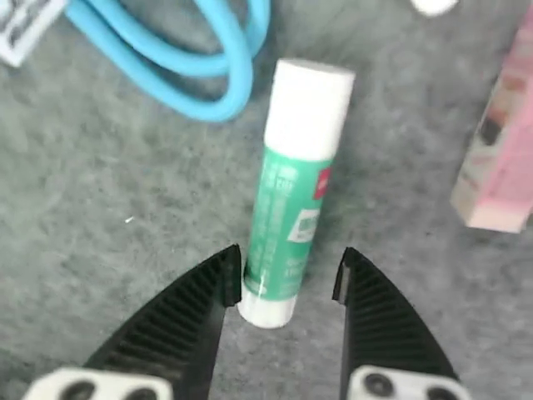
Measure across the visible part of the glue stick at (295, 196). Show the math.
Physical size ~ 2.0 cm
Opposite edges: (257, 188), (321, 202)
Apparent size = sqrt((321 - 257)**2 + (202 - 188)**2) = 66 px
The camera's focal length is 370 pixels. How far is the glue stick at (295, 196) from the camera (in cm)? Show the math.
Depth = focal length * physical size / apparent size = 370 * 2.0 / 66 = 11.2 cm
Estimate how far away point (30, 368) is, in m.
0.17
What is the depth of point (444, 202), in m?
0.12
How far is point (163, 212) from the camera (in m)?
0.13
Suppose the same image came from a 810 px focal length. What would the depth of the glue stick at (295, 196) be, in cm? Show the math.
Depth = focal length * physical size / apparent size = 810 * 2.0 / 66 = 24.5 cm
